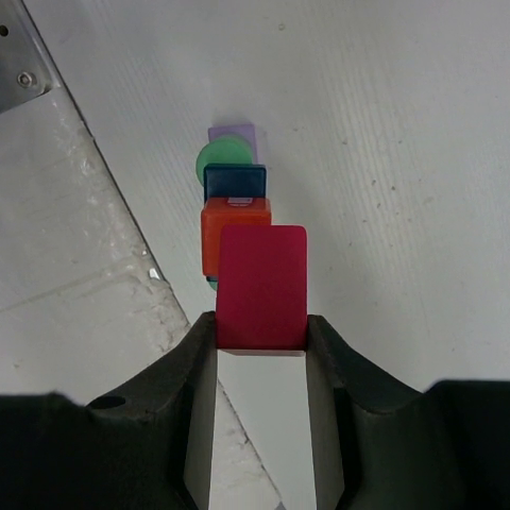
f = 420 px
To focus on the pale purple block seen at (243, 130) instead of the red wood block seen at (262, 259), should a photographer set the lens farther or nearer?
farther
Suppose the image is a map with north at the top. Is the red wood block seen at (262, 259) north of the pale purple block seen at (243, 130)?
no
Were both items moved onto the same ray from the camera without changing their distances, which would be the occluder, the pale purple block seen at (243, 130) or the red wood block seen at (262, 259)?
the red wood block
